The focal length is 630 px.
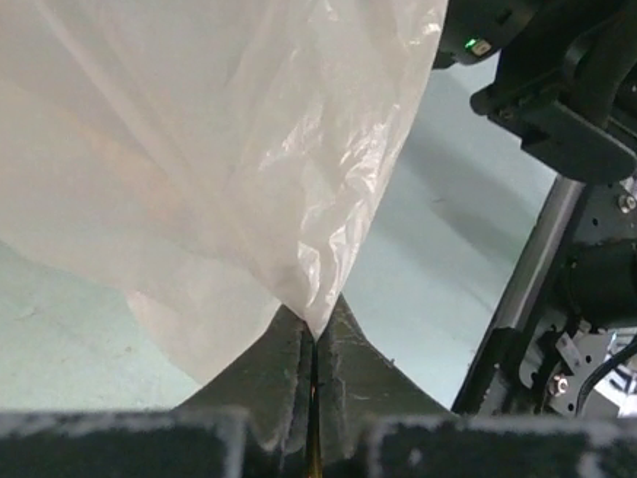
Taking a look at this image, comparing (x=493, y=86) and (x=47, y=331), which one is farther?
(x=47, y=331)

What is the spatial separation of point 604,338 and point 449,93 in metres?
0.216

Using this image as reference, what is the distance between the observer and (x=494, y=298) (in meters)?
0.442

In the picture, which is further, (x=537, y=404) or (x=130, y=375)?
(x=537, y=404)

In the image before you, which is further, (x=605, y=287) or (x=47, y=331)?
(x=605, y=287)

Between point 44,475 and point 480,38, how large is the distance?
201 mm

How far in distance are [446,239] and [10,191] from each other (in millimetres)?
271

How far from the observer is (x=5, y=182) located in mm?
301

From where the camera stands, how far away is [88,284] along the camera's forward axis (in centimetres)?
32.2

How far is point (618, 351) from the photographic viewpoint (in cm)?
46.6

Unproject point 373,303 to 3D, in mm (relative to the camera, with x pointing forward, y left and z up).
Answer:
(397, -35, -41)

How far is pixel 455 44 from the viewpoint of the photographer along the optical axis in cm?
20.8

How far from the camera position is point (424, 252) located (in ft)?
1.383

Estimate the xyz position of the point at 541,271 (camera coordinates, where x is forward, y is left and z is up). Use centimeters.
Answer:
(45.4, -16.2, -2.4)

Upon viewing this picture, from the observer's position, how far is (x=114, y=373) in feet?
1.054

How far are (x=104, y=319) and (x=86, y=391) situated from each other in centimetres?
3.6

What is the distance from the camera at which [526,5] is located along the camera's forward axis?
0.193 m

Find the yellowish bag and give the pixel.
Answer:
(143, 91)
